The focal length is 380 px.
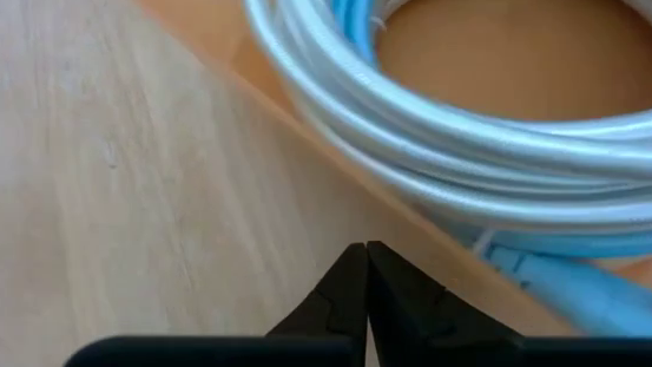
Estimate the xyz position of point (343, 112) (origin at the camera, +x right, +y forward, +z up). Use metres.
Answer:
(0.004, 0.090, 0.017)

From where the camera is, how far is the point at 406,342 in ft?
0.222

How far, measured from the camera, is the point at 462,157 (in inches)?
3.29

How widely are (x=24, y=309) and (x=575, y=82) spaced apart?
0.682 ft

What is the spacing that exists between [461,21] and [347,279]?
0.109 m

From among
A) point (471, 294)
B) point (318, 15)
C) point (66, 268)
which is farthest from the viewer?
point (66, 268)

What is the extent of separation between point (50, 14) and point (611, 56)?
222mm

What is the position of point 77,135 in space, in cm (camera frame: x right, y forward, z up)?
(-9.9, 15.1, 1.9)

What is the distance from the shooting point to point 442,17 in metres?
0.141

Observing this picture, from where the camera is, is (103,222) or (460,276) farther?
(103,222)

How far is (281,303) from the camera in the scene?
126 millimetres

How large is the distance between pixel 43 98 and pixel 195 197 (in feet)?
0.271

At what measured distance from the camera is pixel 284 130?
0.461 feet

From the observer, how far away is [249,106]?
5.71 inches

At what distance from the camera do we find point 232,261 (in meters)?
0.131

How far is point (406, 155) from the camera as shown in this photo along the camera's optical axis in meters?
0.086

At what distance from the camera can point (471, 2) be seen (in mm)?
141

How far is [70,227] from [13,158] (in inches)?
1.60

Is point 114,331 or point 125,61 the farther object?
point 125,61

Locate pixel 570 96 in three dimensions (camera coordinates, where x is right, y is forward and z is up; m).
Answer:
(0.081, 0.126, 0.029)

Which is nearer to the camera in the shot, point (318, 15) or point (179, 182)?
point (318, 15)

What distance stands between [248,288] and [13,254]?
0.303ft

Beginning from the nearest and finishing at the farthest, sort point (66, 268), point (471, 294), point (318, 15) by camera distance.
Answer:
point (318, 15) → point (471, 294) → point (66, 268)
